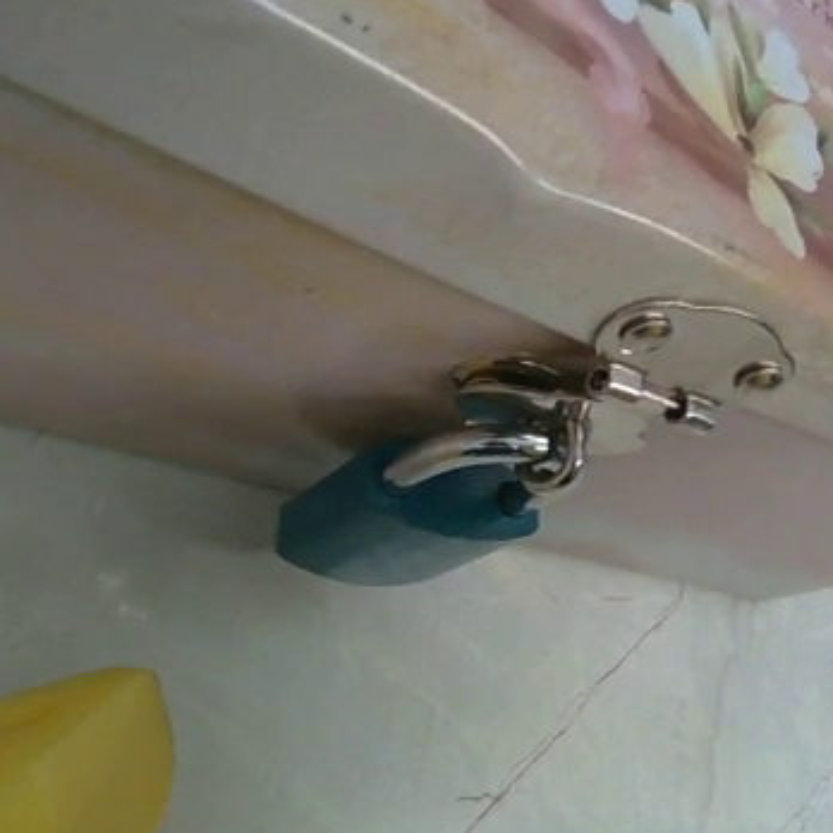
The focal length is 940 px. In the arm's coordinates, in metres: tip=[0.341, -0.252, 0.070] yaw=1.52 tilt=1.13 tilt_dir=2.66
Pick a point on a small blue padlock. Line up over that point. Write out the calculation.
Small blue padlock: at (400, 520)
Going straight down, the gripper lands at: (293, 766)
Error right in the image ≈ -0.007 m (measured in the arm's xy plane; from this camera angle, the point appears right of the landing spot)
Error up in the image ≈ 0.024 m
Image right, in the arm's axes = (cos(yaw), sin(yaw)) = (cos(1.52), sin(1.52)) = (0.051, 0.999)
Image up, in the arm's axes = (-sin(yaw), cos(yaw)) = (-0.999, 0.051)
Move = error right × image right + error up × image up = -0.007 × (0.051, 0.999) + 0.024 × (-0.999, 0.051) = (-0.024, -0.006) m
Goal = tip + move = (0.341, -0.252) + (-0.024, -0.006) = (0.317, -0.258) m
Distance to move = √((-0.024)² + (-0.006)²) = 0.025 m
Lined up to begin with (within 0.02 m)? 0.025 ≥ 0.02, so no
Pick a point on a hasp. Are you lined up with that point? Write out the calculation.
Hasp: at (688, 350)
Going straight down, the gripper lands at: (293, 766)
Error right in the image ≈ -0.004 m
Error up in the image ≈ 0.030 m
Image right, in the arm's axes = (cos(yaw), sin(yaw)) = (cos(1.52), sin(1.52)) = (0.051, 0.999)
Image up, in the arm's axes = (-sin(yaw), cos(yaw)) = (-0.999, 0.051)
Move = error right × image right + error up × image up = -0.004 × (0.051, 0.999) + 0.030 × (-0.999, 0.051) = (-0.030, -0.002) m
Goal = tip + move = (0.341, -0.252) + (-0.030, -0.002) = (0.311, -0.254) m
Distance to move = √((-0.030)² + (-0.002)²) = 0.030 m
Lined up (within 0.02 m)? 0.030 ≥ 0.02, so no
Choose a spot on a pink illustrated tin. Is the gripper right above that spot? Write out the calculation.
Pink illustrated tin: at (269, 242)
Going straight down, the gripper lands at: (293, 766)
Error right in the image ≈ -0.040 m
Error up in the image ≈ 0.033 m
Image right, in the arm's axes = (cos(yaw), sin(yaw)) = (cos(1.52), sin(1.52)) = (0.051, 0.999)
Image up, in the arm's axes = (-sin(yaw), cos(yaw)) = (-0.999, 0.051)
Move = error right × image right + error up × image up = -0.040 × (0.051, 0.999) + 0.033 × (-0.999, 0.051) = (-0.035, -0.038) m
Goal = tip + move = (0.341, -0.252) + (-0.035, -0.038) = (0.306, -0.290) m
Distance to move = √((-0.035)² + (-0.038)²) = 0.052 m
Lined up (within 0.02 m)? 0.052 ≥ 0.02, so no
